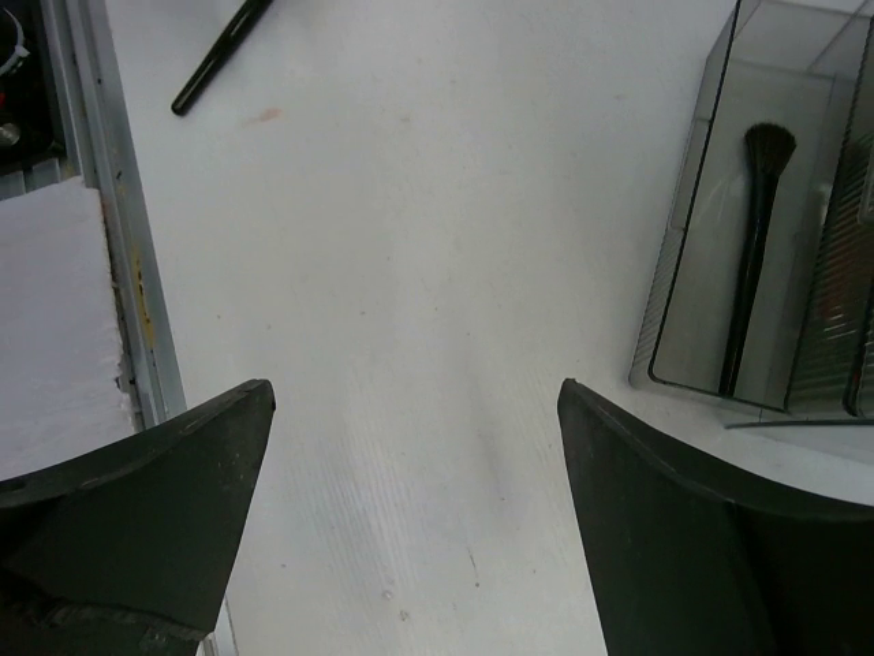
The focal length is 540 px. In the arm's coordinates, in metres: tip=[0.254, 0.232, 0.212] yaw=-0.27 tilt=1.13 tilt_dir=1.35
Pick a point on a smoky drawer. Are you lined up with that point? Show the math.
Smoky drawer: pixel (664, 275)
Going straight down, the gripper lands at: (454, 434)
Gap right in the image ≈ 0.132 m
Gap up in the image ≈ 0.098 m
Image right, in the arm's axes = (cos(yaw), sin(yaw)) = (cos(-0.27), sin(-0.27)) = (0.964, -0.267)
Image up, in the arm's axes = (-sin(yaw), cos(yaw)) = (0.267, 0.964)
Move = gap right · image right + gap up · image up = 0.132 · (0.964, -0.267) + 0.098 · (0.267, 0.964) = (0.153, 0.059) m
New position = tip + move = (0.254, 0.232) + (0.153, 0.059) = (0.407, 0.291) m
Length of the move = √(0.153² + 0.059²) = 0.164 m
Lined up (within 0.02 m)? 0.164 ≥ 0.02, so no
